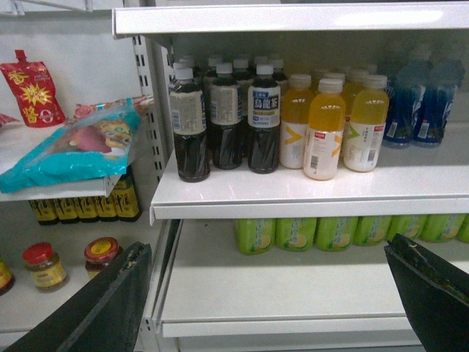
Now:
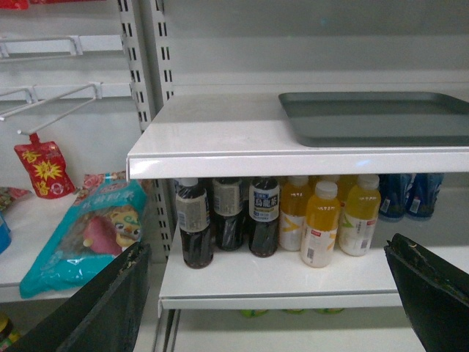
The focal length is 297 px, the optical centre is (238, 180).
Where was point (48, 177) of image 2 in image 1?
[37, 102]
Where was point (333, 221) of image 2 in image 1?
[339, 121]
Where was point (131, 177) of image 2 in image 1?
[118, 31]
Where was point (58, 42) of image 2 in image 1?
out of view
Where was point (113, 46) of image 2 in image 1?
out of view
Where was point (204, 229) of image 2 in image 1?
[199, 133]
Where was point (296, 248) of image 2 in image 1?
[298, 165]
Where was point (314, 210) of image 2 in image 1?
[318, 111]
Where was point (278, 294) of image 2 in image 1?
[279, 201]
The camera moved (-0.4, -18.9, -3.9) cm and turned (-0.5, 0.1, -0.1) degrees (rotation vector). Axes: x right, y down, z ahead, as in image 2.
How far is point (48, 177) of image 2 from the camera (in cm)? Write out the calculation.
Match in image 1: (37, 102)
Lens distortion: small
With the camera's turn undone = (37, 102) rotated by (0.5, -0.1, 0.1) degrees = (36, 99)
Shift in y = 99 − 177 = -78 px
Pixels from centre = 99 − 180 = -81 px
Depth = (focal length × move down − pixels from centre × move ahead) / shift = (297 × (-18.9) − (-81) × (-3.9)) / (-78) = (-5613.3 − 315.9) / (-78) = -5929.2 / (-78) = 76.0 cm
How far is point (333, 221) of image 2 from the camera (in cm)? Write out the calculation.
Match in image 1: (339, 121)
Lens distortion: small
With the camera's turn undone = (339, 121) rotated by (0.5, -0.1, 0.1) degrees = (339, 119)
Shift in y = 119 − 221 = -102 px
Pixels from centre = 119 − 180 = -61 px
Depth = (focal length × move down − pixels from centre × move ahead) / shift = (297 × (-18.9) − (-61) × (-3.9)) / (-102) = (-5613.3 − 237.9) / (-102) = -5851.2 / (-102) = 57.4 cm
